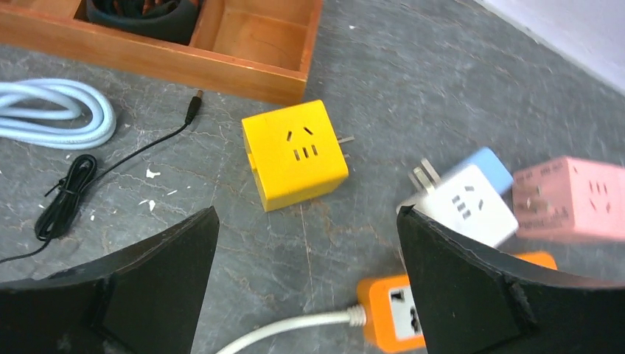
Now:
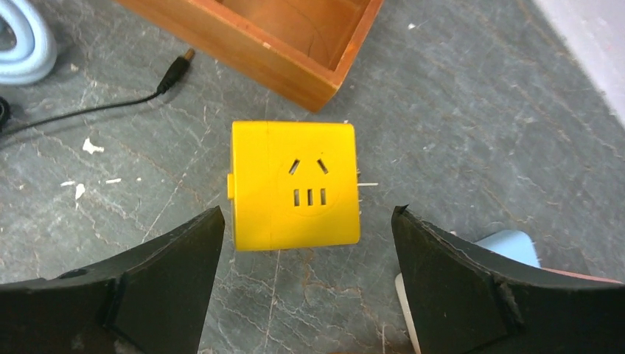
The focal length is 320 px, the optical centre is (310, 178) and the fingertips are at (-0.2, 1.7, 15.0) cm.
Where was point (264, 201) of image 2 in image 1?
[276, 163]
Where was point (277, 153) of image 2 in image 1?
[275, 130]
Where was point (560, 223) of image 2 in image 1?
[521, 137]
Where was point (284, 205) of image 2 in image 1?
[290, 162]
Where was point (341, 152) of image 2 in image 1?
[318, 118]
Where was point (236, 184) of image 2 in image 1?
[255, 159]
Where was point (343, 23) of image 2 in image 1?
[300, 40]
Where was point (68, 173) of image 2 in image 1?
[141, 195]
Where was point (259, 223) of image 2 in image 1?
[276, 177]
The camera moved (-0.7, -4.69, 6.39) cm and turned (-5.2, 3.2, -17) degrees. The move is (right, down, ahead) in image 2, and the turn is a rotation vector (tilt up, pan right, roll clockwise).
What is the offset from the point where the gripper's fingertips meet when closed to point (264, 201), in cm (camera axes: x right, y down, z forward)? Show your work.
Same point in image 1: (276, 163)
Lens distortion: small
Corrected for the turn = (276, 163) rotated by (5.2, -3.2, 17) degrees = (268, 122)
Disparity in y = 122 - 201 = -79 px
Pixels from centre = 122 - 178 = -56 px
Depth = (focal length * move down - pixels from centre * move ahead) / disparity = (320 * (-4.69) - (-56) * 6.39) / (-79) = (-1500.8 - (-357.84)) / (-79) = -1142.96 / (-79) = 14.5 cm
Right of the camera = (x - centre x) * depth / focal length = (264 - 310) * 14.5 / 320 = -2.1 cm
Down from the camera = (y - centre y) * depth / focal length = (201 - 178) * 14.5 / 320 = 1.0 cm
From the fingertips = (right, down, depth) - fingertips = (-2.1, 1.0, 14.5) - (-0.2, 1.7, 15.0) = (-1.9, -0.7, -0.5) cm
Would the fingertips close on that exact spot? yes
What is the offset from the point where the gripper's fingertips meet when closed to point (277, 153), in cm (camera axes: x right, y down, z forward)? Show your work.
Same point in image 1: (275, 130)
Lens distortion: small
Corrected for the turn = (275, 130) rotated by (5.2, -3.2, 17) degrees = (277, 89)
Disparity in y = 89 - 153 = -64 px
Pixels from centre = 89 - 178 = -89 px
Depth = (focal length * move down - pixels from centre * move ahead) / disparity = (320 * (-4.69) - (-89) * 6.39) / (-64) = (-1500.8 - (-568.71)) / (-64) = -932.09 / (-64) = 14.6 cm
Right of the camera = (x - centre x) * depth / focal length = (277 - 310) * 14.6 / 320 = -1.5 cm
Down from the camera = (y - centre y) * depth / focal length = (153 - 178) * 14.6 / 320 = -1.1 cm
From the fingertips = (right, down, depth) - fingertips = (-1.5, -1.1, 14.6) - (-0.2, 1.7, 15.0) = (-1.3, -2.8, -0.4) cm
Would the fingertips close on that exact spot? no
